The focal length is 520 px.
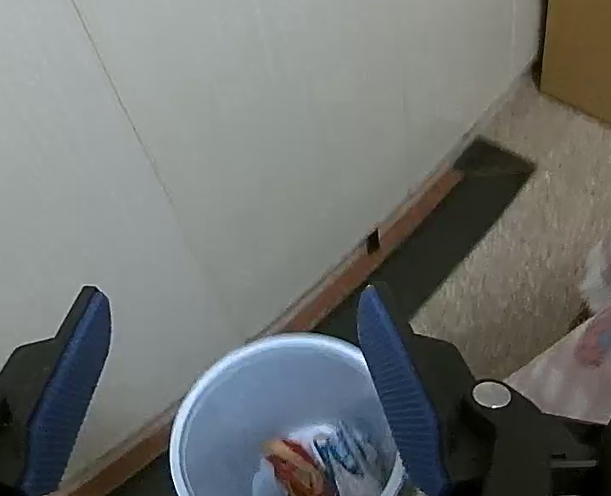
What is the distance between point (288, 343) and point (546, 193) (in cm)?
63.9

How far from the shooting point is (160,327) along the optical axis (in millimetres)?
626

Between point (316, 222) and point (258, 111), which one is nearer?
point (258, 111)

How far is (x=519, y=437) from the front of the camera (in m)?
0.073

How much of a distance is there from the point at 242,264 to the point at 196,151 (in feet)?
0.647

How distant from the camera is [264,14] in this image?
0.478 metres

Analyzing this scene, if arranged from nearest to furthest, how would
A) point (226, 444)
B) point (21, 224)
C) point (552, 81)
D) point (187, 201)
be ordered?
point (21, 224)
point (187, 201)
point (226, 444)
point (552, 81)

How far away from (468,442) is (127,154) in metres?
0.437

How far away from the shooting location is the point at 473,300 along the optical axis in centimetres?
84.4

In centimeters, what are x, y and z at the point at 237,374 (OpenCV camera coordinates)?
(-7.3, 14.2, 57.0)

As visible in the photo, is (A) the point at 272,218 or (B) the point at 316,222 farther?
(B) the point at 316,222

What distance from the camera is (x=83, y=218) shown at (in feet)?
1.501

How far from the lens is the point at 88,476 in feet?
2.294

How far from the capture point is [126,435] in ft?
2.305

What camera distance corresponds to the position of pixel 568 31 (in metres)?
0.933

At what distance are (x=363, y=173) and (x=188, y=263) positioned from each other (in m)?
0.306

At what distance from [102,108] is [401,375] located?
1.291ft

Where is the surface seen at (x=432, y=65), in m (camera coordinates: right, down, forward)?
(0.199, -0.270, 0.749)

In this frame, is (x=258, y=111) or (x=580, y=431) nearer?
(x=580, y=431)

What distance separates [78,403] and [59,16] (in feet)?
1.150

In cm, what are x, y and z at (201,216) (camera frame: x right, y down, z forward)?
(-11.4, -3.4, 56.9)

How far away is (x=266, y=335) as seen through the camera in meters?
0.812

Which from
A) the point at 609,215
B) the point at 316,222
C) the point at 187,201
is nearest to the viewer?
the point at 187,201
